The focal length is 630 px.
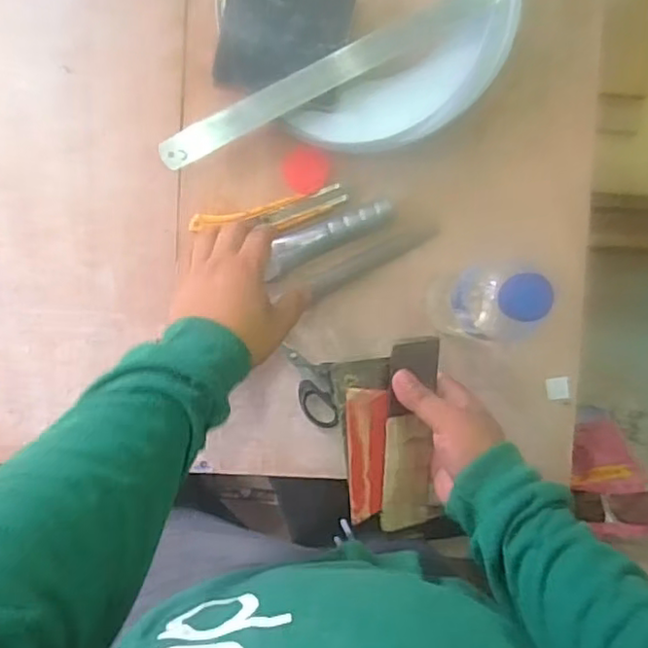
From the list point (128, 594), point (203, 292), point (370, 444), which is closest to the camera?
point (128, 594)

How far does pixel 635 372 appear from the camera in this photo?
1171 millimetres

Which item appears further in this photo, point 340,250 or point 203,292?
point 340,250

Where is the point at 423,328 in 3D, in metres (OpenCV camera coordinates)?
(0.091, 0.004, 0.594)

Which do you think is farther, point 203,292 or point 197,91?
point 197,91

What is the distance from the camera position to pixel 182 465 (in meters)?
0.401

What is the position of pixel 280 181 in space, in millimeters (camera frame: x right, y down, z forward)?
(-42, -133, 586)

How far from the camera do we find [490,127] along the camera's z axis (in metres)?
0.594

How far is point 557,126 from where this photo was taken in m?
0.588

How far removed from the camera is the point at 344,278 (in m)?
0.593

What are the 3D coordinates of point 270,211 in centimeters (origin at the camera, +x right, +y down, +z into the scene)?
(-5.0, -10.4, 58.0)

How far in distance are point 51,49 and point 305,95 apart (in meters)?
0.243

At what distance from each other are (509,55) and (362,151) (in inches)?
6.38

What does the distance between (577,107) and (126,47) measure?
0.417 meters

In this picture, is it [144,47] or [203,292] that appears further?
[144,47]

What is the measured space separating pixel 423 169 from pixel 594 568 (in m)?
0.359

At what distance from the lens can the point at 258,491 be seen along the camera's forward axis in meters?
1.171

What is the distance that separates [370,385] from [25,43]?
44.3 cm

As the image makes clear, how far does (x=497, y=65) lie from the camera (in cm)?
57.4

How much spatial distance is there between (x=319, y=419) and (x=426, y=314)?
14.1 centimetres

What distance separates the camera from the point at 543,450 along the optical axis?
60.7 centimetres

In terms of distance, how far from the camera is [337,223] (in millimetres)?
574

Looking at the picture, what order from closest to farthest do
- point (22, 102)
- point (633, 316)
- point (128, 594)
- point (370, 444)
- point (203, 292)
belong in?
point (128, 594) < point (203, 292) < point (370, 444) < point (22, 102) < point (633, 316)
